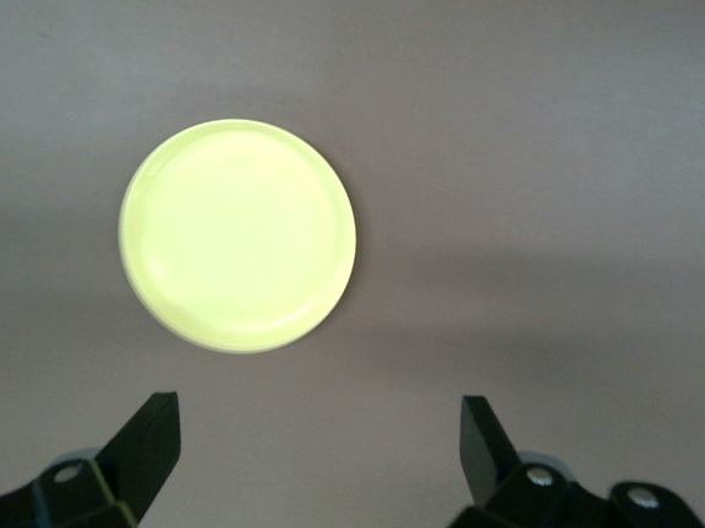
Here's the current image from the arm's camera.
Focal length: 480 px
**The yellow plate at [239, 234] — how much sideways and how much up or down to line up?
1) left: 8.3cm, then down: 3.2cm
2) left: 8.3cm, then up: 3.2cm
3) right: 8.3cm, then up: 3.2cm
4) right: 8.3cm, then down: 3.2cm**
2

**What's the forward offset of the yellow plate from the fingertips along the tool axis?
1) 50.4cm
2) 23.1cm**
2

